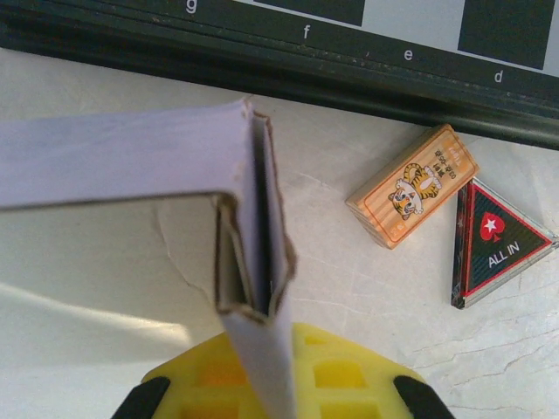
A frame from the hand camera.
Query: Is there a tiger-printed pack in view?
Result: yep
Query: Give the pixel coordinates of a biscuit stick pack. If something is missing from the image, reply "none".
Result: none
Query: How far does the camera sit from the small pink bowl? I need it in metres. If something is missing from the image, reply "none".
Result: none
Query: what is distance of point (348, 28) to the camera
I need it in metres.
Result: 0.122
